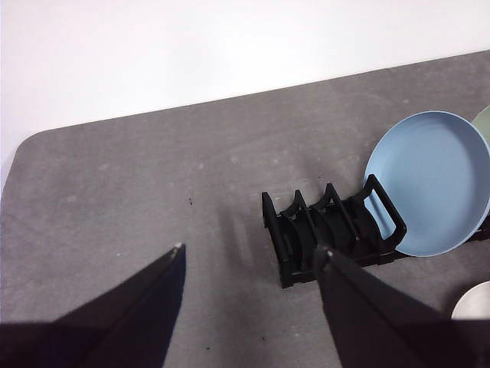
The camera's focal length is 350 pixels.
Need the left-right offset of the black plate rack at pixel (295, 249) wrt the fingertips.
A: 67 mm to the left B: 67 mm to the right
B

How far forward, along the gripper's axis, is the black plate rack from the tips of the jaws?
A: 170 mm B: 344 mm
B

